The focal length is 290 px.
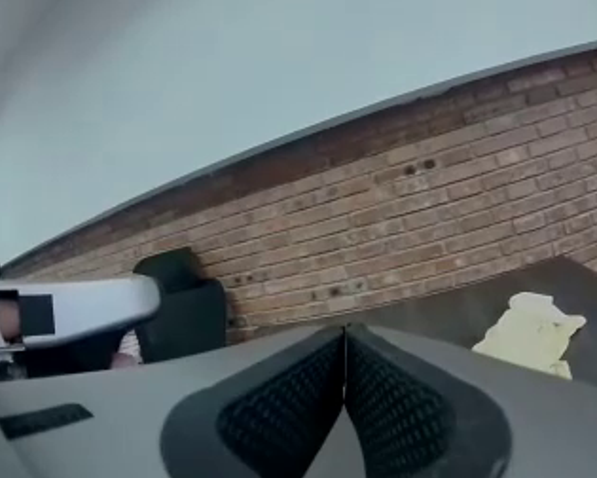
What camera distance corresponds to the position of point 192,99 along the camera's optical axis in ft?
3.216

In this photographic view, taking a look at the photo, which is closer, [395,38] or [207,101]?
[395,38]

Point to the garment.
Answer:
[531, 332]

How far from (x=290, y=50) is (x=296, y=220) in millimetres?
590

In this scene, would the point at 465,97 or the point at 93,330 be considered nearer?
the point at 93,330

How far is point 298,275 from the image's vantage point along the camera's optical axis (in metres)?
1.084

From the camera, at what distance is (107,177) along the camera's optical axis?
48.67 inches

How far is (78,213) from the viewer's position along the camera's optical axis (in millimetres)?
1377

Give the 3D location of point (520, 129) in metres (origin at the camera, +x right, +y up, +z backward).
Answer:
(0.704, 0.329, -0.705)

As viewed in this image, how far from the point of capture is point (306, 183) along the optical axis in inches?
39.59

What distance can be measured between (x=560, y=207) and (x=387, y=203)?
1.928 ft

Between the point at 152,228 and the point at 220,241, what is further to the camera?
the point at 152,228

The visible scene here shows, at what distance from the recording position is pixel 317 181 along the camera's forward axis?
38.94 inches

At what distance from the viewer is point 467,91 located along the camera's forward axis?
0.743 m

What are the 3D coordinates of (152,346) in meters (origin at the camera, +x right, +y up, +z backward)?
(-0.636, -0.474, -1.214)

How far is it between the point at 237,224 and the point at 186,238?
0.279 metres

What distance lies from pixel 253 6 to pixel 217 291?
1053 millimetres

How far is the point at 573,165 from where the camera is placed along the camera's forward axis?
657 millimetres
